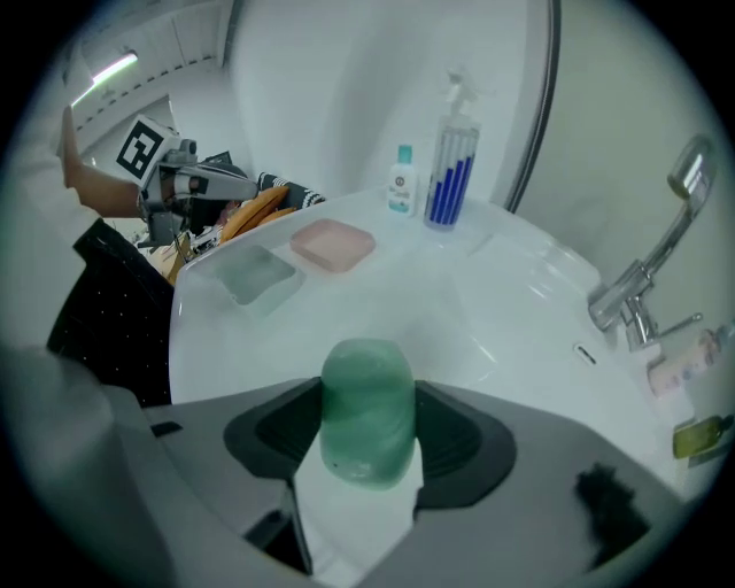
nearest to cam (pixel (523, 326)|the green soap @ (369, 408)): green soap @ (369, 408)
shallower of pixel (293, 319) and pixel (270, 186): pixel (293, 319)
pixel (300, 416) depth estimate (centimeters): 6.7
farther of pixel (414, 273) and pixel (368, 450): pixel (414, 273)
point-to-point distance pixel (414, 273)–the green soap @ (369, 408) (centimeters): 18.3
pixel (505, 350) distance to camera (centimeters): 16.9
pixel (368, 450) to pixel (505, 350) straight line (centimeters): 19.1
